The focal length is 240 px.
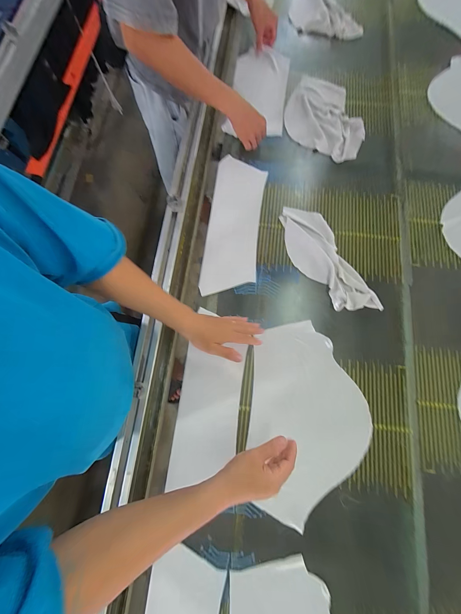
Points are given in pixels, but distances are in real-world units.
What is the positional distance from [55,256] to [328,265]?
1.954 feet

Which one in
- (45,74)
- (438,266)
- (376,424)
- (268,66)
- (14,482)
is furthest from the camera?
(45,74)

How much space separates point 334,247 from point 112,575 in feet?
2.493

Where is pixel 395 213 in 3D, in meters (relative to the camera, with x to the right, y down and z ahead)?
(0.482, -0.273, 0.705)

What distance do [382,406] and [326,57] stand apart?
1.286 meters

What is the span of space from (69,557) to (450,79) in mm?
1597

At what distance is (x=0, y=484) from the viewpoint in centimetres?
21.8

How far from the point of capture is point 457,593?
0.483 m

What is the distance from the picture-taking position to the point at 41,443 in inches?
10.27

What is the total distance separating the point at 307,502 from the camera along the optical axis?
51.9cm

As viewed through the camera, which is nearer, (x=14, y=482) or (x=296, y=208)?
(x=14, y=482)

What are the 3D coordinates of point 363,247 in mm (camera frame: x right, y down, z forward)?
(380, -169, 690)

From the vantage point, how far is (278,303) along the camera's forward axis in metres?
0.633

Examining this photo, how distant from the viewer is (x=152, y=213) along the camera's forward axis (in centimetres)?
187.7

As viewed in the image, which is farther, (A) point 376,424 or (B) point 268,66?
(B) point 268,66

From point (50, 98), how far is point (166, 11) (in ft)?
4.196

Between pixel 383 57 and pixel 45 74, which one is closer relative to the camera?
pixel 383 57

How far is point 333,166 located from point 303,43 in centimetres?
60.7

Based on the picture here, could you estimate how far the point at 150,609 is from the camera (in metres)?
0.472

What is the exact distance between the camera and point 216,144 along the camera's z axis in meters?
0.828

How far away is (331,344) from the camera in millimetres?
605

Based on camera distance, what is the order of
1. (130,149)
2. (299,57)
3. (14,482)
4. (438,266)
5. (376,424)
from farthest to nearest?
(130,149)
(299,57)
(438,266)
(376,424)
(14,482)

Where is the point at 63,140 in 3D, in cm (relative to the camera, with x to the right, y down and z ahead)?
(-110.1, -109.6, 158.8)
